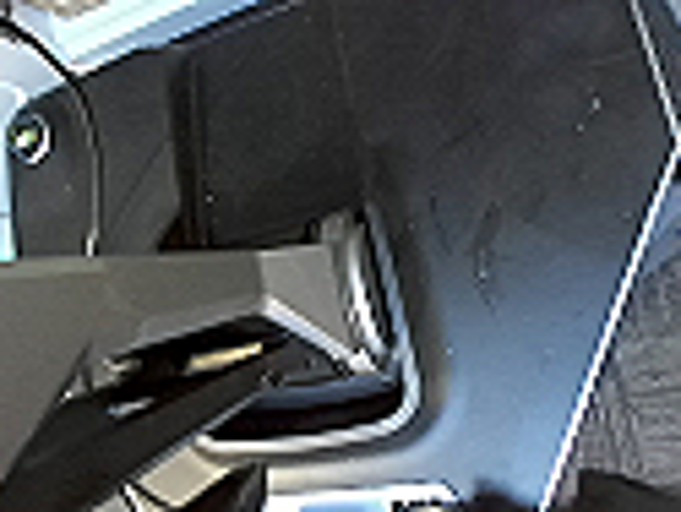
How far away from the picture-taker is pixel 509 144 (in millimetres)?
385

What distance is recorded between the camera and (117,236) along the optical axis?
49.8 centimetres

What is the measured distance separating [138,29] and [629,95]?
0.68 meters

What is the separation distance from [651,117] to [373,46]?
23.3 cm

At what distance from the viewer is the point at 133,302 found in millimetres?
162

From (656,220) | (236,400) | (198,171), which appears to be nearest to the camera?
(236,400)

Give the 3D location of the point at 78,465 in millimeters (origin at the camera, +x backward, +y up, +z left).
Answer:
(-141, -62, 78)

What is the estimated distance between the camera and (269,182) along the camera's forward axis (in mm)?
478

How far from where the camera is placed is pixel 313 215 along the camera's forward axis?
1.498 ft

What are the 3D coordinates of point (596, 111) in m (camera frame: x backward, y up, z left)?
(-0.367, 0.111, -0.197)

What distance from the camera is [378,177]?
417mm

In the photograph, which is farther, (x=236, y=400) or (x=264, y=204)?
(x=264, y=204)

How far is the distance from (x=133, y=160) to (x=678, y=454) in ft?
2.48

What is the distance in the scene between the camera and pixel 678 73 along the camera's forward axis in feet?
1.96

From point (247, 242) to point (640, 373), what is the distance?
21.11 inches

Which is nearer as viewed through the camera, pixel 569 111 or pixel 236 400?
pixel 236 400

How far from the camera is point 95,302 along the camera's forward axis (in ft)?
0.48

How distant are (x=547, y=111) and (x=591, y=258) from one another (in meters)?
0.12

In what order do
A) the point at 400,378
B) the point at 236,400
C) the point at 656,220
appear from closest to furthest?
the point at 236,400 → the point at 656,220 → the point at 400,378

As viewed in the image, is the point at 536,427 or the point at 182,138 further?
the point at 182,138

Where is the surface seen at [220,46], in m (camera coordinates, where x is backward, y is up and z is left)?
(-0.534, 0.234, 0.134)

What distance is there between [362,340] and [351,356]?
16mm

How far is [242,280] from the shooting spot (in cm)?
23.5
